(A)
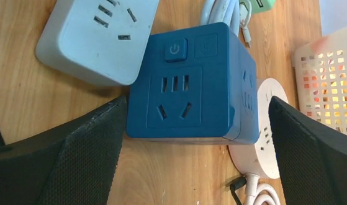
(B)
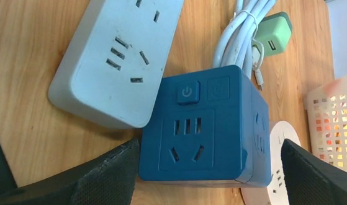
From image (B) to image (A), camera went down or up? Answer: down
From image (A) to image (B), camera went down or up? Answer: up
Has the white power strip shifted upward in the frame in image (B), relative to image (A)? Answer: no
